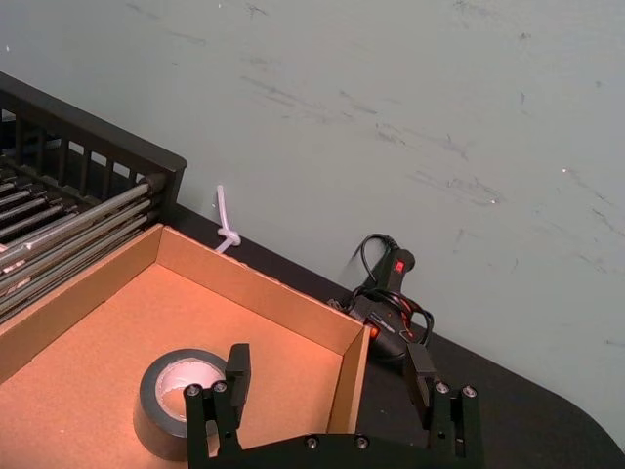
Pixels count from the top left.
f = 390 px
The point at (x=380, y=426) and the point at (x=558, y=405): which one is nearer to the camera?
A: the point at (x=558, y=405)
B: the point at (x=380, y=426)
B
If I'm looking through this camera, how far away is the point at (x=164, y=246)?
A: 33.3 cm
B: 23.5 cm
A
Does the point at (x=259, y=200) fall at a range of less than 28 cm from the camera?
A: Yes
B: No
B
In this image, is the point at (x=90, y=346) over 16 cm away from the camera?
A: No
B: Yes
B
